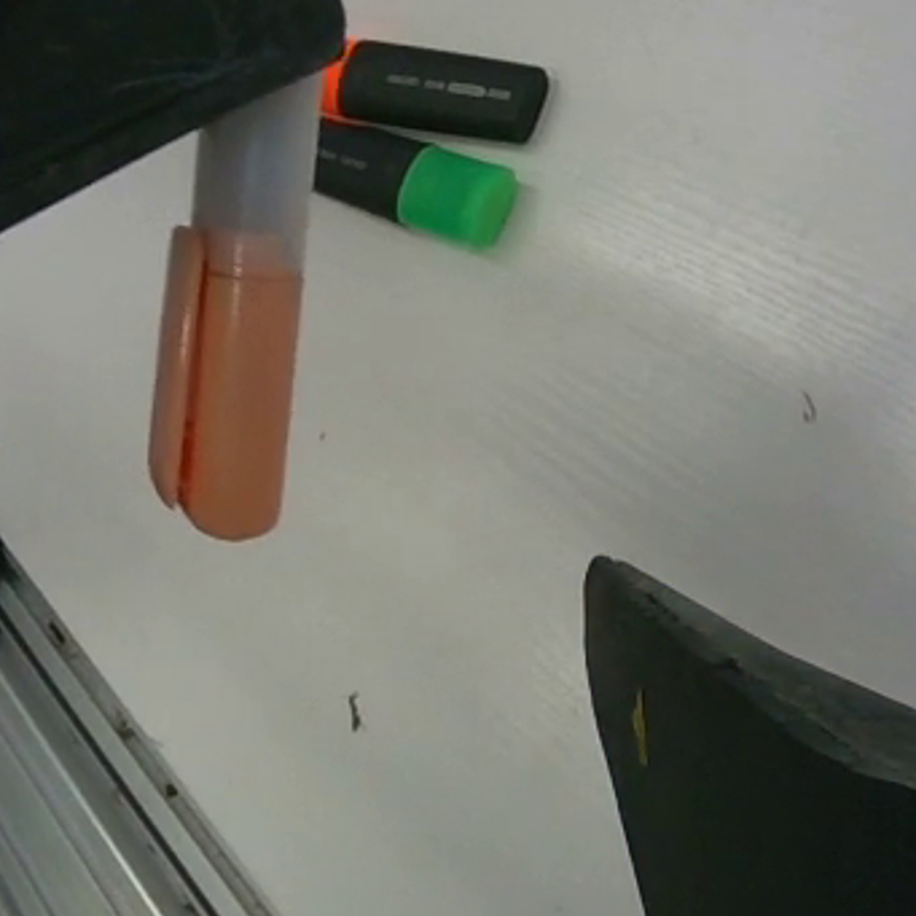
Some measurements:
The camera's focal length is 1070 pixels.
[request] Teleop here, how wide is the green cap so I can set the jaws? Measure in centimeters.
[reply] About 2.4cm across.
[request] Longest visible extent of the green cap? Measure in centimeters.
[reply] Maybe 3.5cm.
